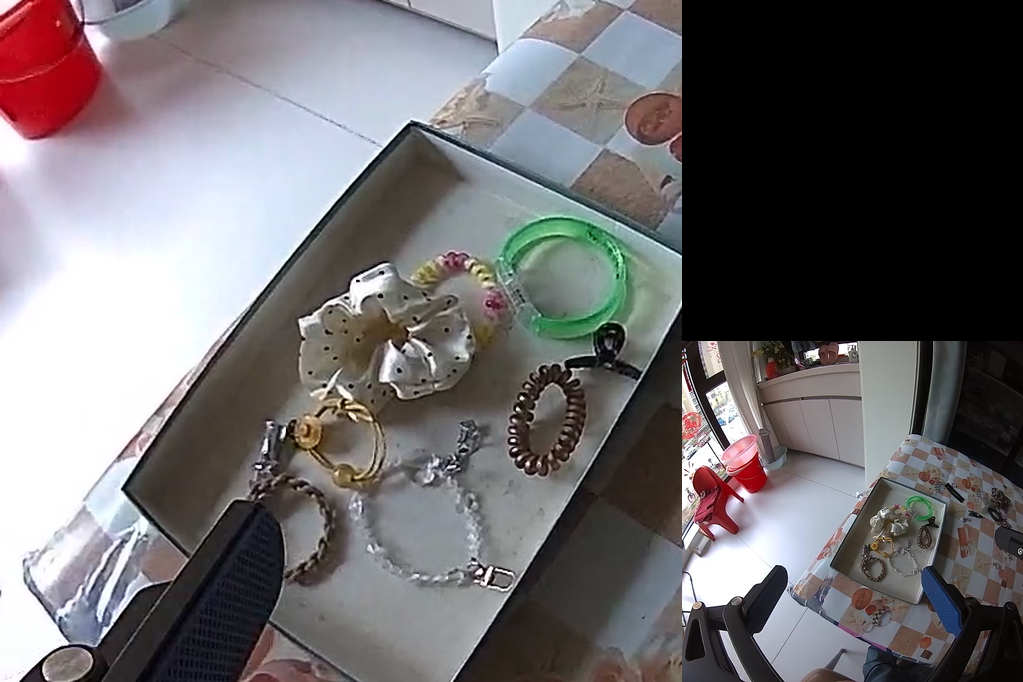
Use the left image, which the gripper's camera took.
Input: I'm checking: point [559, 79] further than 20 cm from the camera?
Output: Yep
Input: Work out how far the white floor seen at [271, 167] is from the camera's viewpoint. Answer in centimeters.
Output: Approx. 130.7 cm
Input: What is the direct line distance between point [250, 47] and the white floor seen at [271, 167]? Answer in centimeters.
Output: Approx. 34.5 cm
